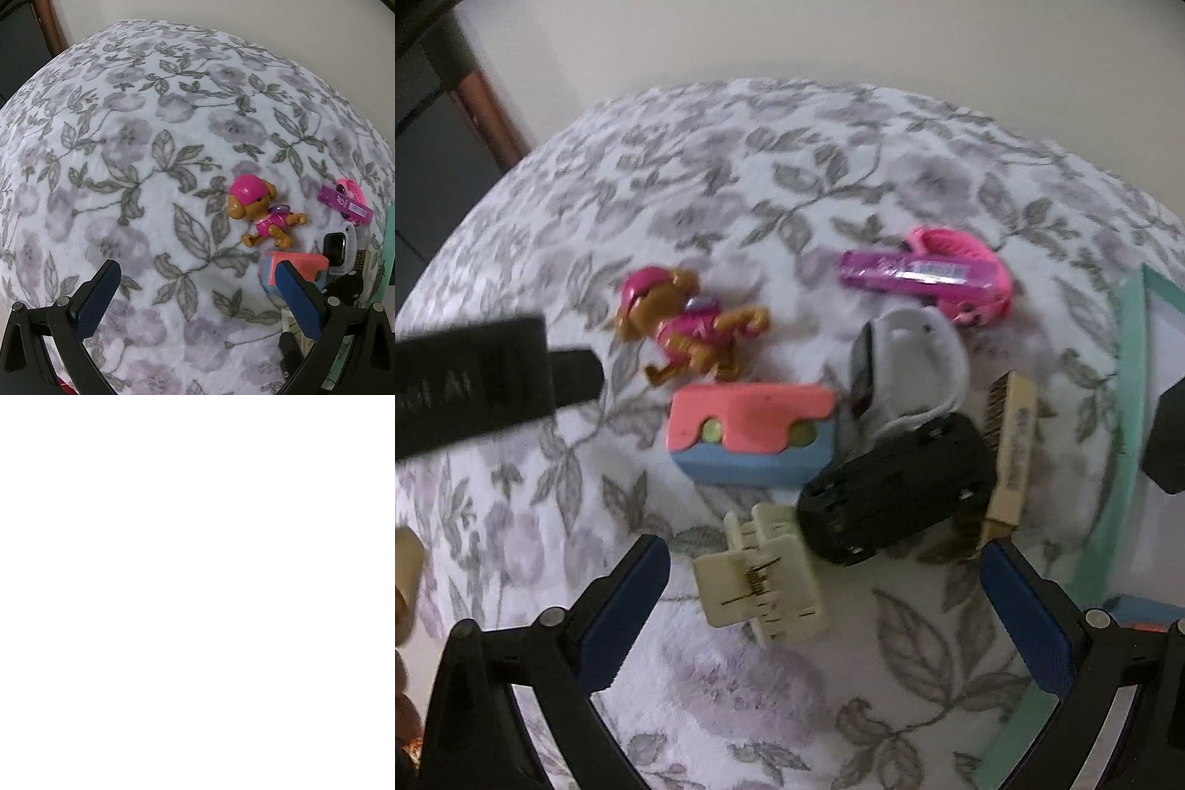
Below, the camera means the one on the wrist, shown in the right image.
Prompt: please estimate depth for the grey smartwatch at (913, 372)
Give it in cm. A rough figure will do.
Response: 16 cm

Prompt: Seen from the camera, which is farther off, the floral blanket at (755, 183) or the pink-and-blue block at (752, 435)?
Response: The floral blanket

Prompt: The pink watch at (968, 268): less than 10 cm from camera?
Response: No

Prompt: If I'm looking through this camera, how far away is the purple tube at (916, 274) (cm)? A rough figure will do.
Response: 16 cm

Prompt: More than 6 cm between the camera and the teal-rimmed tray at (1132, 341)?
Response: Yes

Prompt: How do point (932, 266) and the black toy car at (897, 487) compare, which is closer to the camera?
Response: The black toy car at (897, 487)

